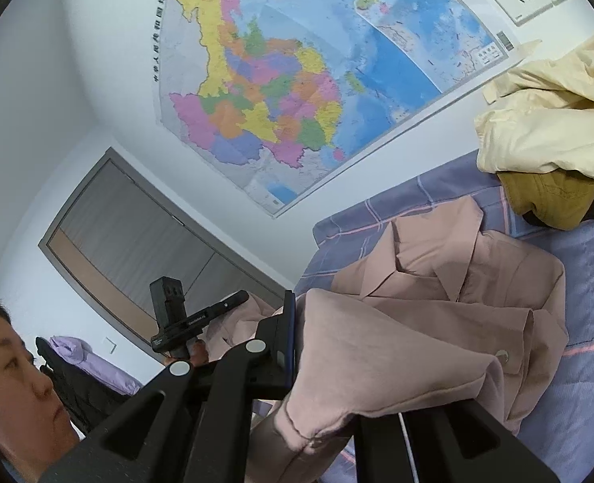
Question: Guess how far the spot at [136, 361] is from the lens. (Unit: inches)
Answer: 49.1 in or so.

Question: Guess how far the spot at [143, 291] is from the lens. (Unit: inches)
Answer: 52.8 in or so.

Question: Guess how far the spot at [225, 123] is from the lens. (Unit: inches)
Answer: 23.9 in or so.

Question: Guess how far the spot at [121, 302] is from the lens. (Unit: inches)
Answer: 49.5 in or so.

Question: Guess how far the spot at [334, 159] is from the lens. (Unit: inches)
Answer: 20.7 in or so.

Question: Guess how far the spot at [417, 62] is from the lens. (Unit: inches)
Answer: 9.9 in or so.

